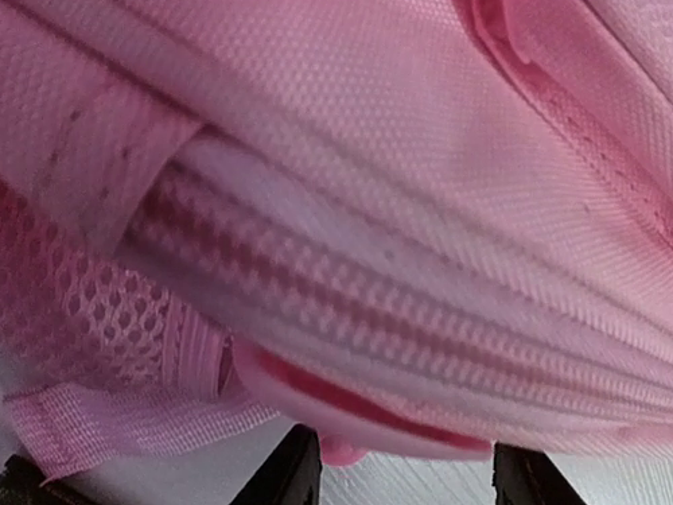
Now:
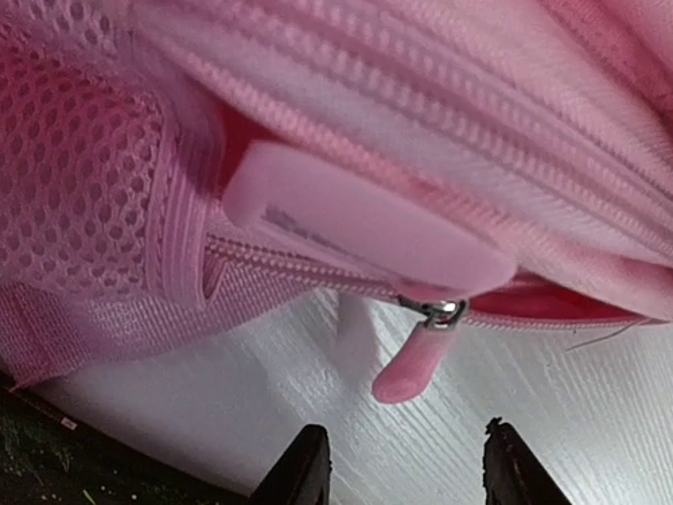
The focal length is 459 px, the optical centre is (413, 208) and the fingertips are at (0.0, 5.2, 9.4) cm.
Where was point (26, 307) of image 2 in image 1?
[50, 410]
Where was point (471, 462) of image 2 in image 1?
out of view
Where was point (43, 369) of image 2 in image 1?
[70, 464]
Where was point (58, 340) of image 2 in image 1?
[82, 438]
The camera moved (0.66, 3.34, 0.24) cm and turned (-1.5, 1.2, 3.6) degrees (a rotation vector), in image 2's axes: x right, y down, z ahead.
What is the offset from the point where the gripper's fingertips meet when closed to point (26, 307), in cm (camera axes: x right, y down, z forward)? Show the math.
In image 1: (50, 410)
Lens distortion: too large to triangulate
Estimated depth ≈ 8.3 cm
Right of the camera ≈ -9.5 cm
Down from the camera ≈ 2.4 cm
Offset = (right, down, depth) - fingertips = (-9.5, 2.4, 8.3) - (0.0, 5.2, 9.4) = (-9.5, -2.8, -1.1) cm
Between the fingers? no
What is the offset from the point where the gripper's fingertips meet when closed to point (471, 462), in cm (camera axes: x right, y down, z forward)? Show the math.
In image 1: out of view, so can't triangulate
Estimated depth ≈ 13.3 cm
Right of the camera ≈ 1.9 cm
Down from the camera ≈ 8.3 cm
Offset = (right, down, depth) - fingertips = (1.9, 8.3, 13.3) - (0.0, 5.2, 9.4) = (1.9, 3.1, 3.9) cm
Between the fingers? no
